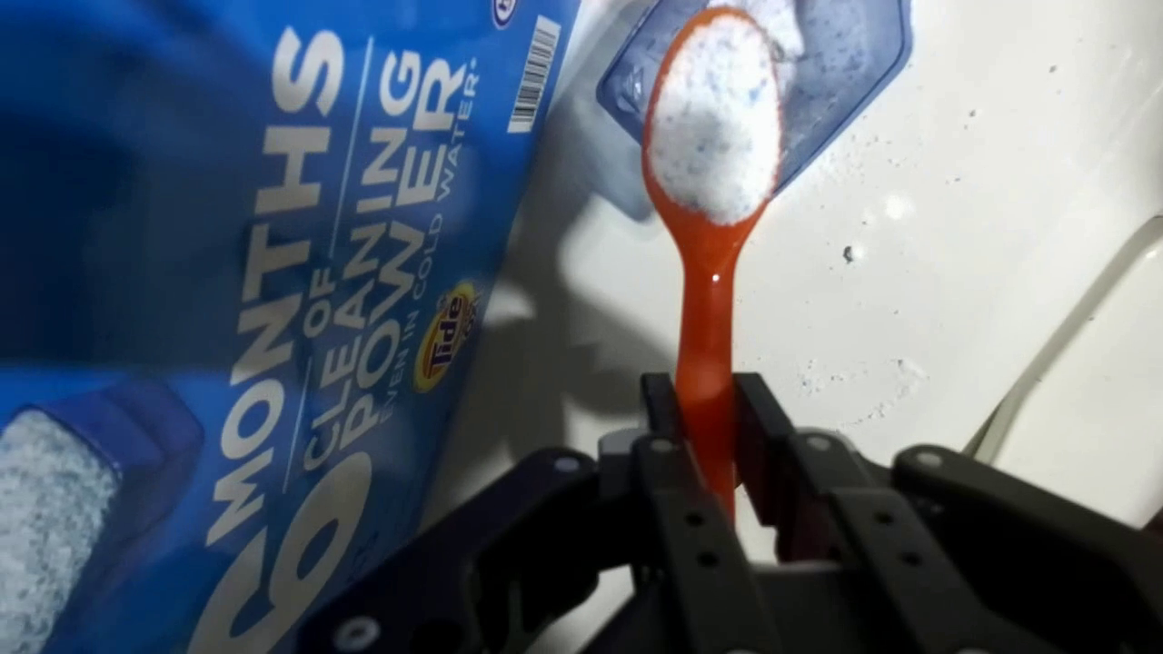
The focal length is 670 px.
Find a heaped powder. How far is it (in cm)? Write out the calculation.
Location: (712, 153)
Edge pixels: (652, 112), (780, 125)
Apparent span = √((780 − 652)² + (125 − 112)²) = 129 px
Physical span ≈ 3.0 cm
Distance from the camera = focal length × physical span ÷ apparent span = 670 × 3.0 ÷ 129 = 15.6 cm
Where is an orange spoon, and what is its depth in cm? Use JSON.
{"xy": [709, 242], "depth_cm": 16.0}
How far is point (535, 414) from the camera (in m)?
0.310
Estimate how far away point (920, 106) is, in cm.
23.8
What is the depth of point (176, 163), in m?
0.109
